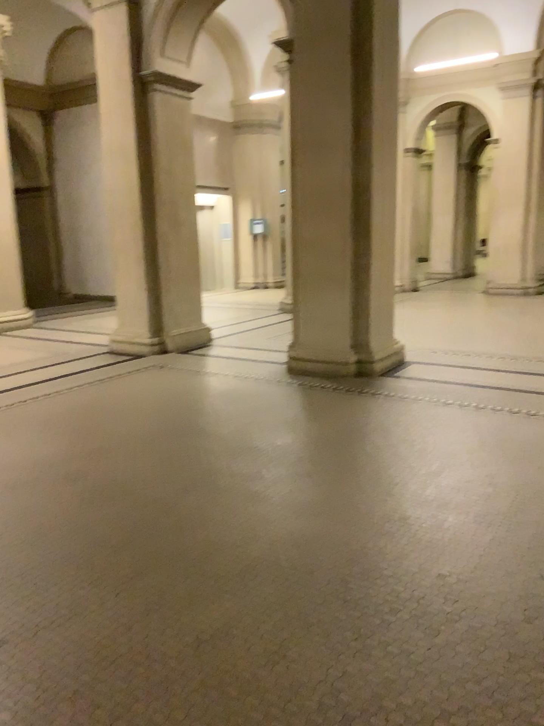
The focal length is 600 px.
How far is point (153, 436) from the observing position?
421 cm

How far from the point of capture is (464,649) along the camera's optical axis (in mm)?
2012

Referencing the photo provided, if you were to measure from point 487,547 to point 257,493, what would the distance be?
1.21 metres

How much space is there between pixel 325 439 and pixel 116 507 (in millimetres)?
1547

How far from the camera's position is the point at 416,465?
3633mm

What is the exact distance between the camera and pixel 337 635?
2098mm

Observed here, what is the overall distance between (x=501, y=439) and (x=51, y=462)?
9.60 ft

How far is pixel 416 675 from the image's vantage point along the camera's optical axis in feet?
6.24

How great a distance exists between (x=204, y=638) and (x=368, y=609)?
2.00 ft

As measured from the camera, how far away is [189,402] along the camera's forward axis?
4.96 metres

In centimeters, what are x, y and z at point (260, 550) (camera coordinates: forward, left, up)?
(268, 5, -87)

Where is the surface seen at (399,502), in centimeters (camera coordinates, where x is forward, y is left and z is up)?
(314, -67, -76)

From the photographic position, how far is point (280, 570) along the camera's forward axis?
8.27ft

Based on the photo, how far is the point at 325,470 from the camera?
11.7 ft

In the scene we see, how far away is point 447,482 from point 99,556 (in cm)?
189

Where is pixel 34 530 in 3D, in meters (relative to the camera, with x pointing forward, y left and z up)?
(2.92, 1.15, -0.85)

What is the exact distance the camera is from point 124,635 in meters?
2.13

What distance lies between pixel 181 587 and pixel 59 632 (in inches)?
18.8
